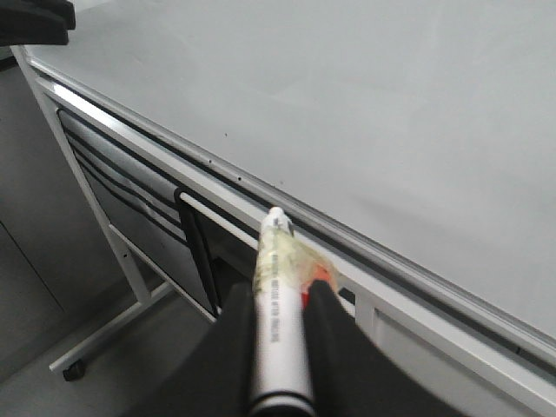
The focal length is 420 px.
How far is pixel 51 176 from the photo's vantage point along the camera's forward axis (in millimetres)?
1052

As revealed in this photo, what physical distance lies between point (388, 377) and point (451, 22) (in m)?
0.180

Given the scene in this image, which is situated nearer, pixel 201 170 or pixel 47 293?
pixel 201 170

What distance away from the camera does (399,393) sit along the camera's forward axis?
2.58 inches

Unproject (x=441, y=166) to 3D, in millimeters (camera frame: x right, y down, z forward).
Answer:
(92, -19, 245)

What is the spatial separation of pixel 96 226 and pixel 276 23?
42.26 inches

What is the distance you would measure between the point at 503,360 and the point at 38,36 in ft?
1.266

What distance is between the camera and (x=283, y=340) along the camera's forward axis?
91mm

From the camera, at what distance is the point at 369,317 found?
0.384 meters

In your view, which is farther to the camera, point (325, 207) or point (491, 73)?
point (325, 207)

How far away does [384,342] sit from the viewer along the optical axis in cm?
39.6

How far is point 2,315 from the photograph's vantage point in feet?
3.738

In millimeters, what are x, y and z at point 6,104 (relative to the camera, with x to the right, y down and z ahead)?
(-584, -201, 912)

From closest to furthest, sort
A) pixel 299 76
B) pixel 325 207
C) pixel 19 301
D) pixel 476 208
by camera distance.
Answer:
1. pixel 476 208
2. pixel 299 76
3. pixel 325 207
4. pixel 19 301

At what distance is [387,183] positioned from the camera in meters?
0.282

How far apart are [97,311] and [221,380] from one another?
1.434m

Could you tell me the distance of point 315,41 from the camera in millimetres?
264
